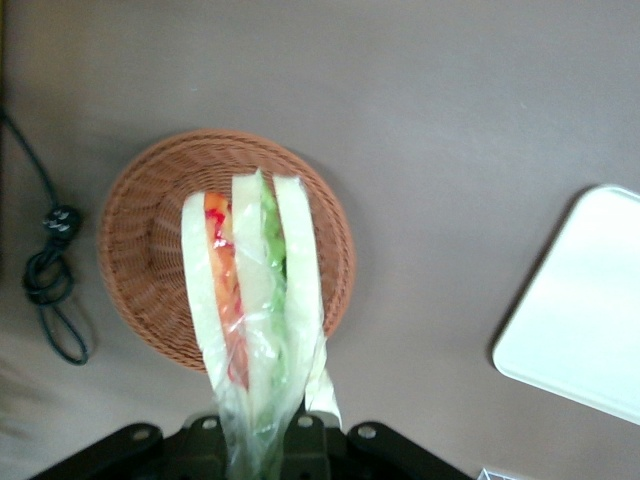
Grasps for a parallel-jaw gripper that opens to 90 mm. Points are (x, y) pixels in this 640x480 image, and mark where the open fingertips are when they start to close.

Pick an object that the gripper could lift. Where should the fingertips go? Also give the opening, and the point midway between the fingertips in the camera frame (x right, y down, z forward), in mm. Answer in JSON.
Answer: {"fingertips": [[33, 243], [74, 259]], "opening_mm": 55, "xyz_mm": [-348, 8, 500]}

